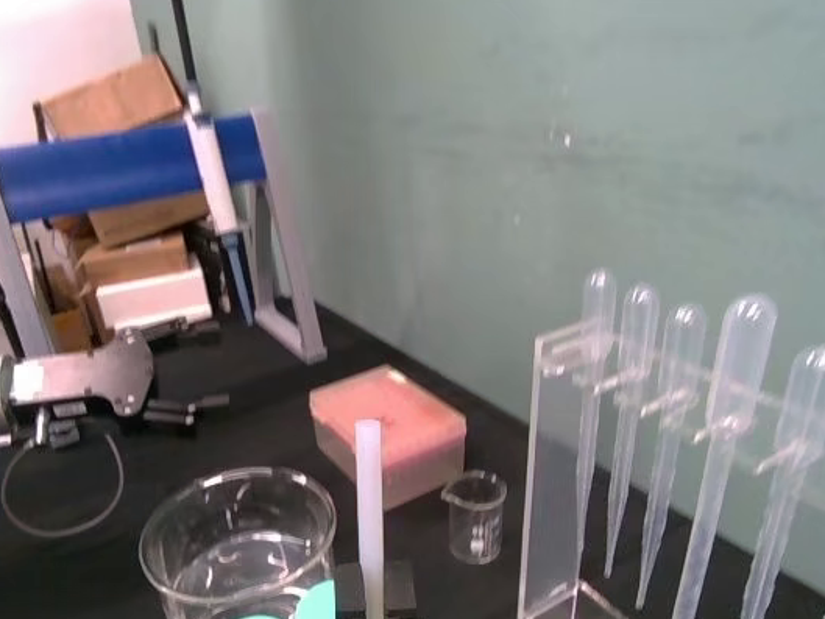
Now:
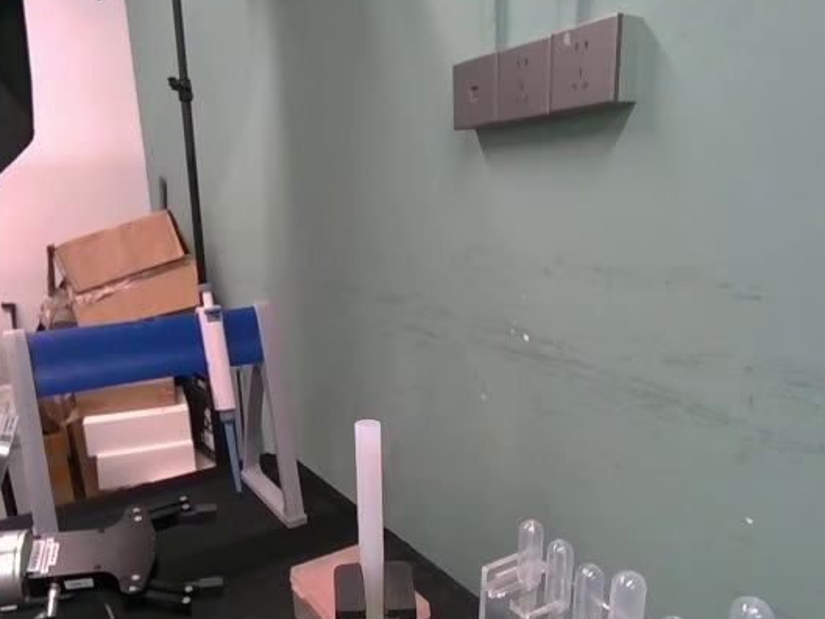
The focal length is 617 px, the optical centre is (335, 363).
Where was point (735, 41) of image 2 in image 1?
out of view
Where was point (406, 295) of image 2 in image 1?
[426, 112]
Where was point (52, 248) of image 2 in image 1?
[38, 107]
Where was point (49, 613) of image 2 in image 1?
[38, 440]
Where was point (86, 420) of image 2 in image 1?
[99, 291]
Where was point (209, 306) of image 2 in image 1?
[197, 110]
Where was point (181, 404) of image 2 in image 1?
[195, 270]
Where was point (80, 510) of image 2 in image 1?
hidden
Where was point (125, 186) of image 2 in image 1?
[112, 37]
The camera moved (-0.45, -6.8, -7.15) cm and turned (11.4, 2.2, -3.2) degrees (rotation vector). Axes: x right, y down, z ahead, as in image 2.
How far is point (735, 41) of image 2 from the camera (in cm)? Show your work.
Same point in image 1: out of view, so can't triangulate
Estimated depth ≈ 57.4 cm
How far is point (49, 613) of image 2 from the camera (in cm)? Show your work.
Same point in image 1: (38, 440)
Lens distortion: small
Corrected for the turn = (38, 440) rotated by (-11.4, -2.2, 3.2) degrees = (-13, 554)
Parallax in x = -13 − 49 = -62 px
Pixels from centre = -13 − 335 = -348 px
Depth = (focal length × move right − pixels from centre × move ahead) ÷ parallax = (617 × (-0.45) − (-348) × (-7.15)) ÷ (-62) = (-277.65 − 2488.2) ÷ (-62) = -2765.85 ÷ (-62) = 44.6 cm
